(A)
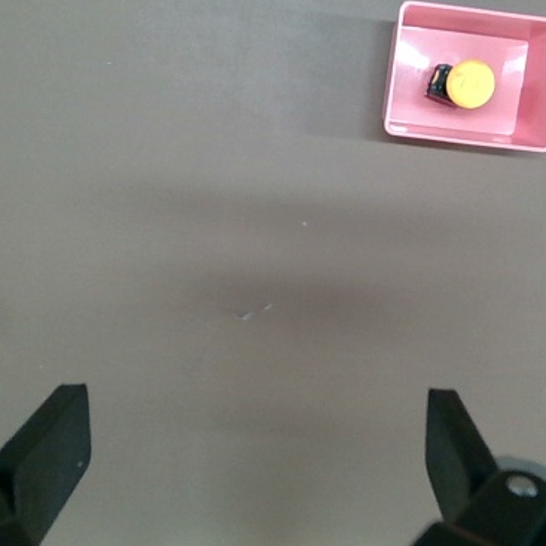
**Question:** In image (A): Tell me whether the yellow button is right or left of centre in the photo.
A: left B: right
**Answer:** B

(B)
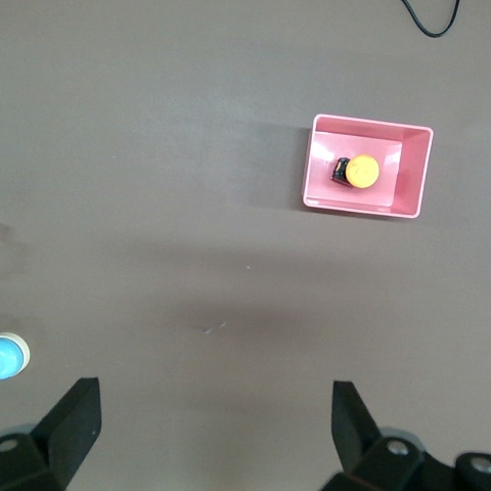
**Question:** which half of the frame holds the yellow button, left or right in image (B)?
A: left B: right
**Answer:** B

